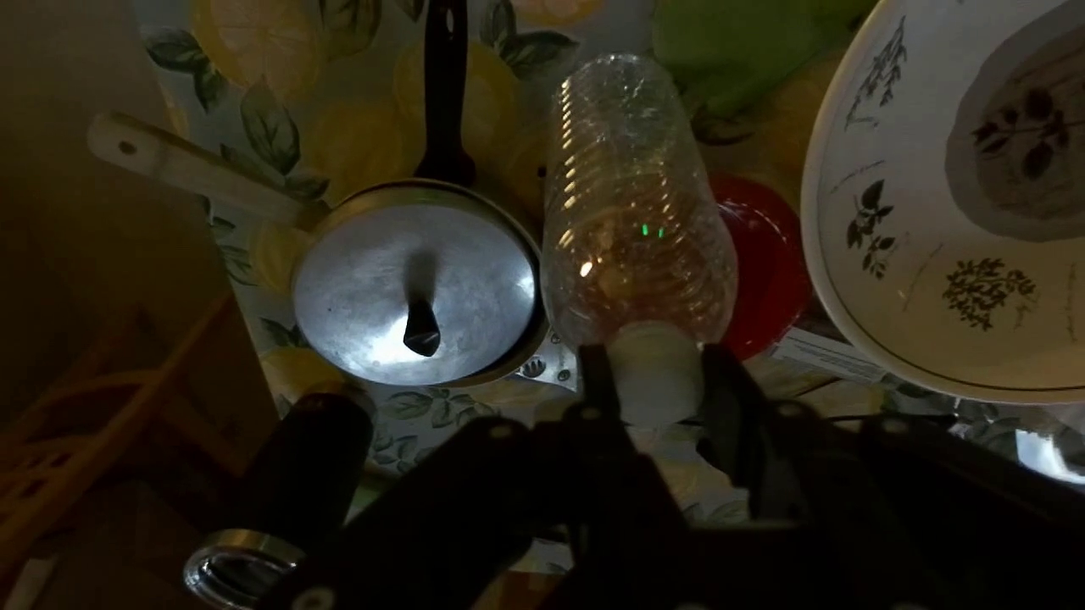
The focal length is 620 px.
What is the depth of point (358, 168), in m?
0.417
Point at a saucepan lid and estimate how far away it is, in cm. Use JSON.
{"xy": [474, 296], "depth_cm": 38.9}
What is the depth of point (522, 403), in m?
0.527
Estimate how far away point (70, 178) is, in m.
1.268
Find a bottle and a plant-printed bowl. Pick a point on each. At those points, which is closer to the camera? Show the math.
Bottle: pixel (635, 194), depth ≈ 19.5 cm
Plant-printed bowl: pixel (915, 199), depth ≈ 38.1 cm
Comparison: 19.5 < 38.1
Answer: bottle
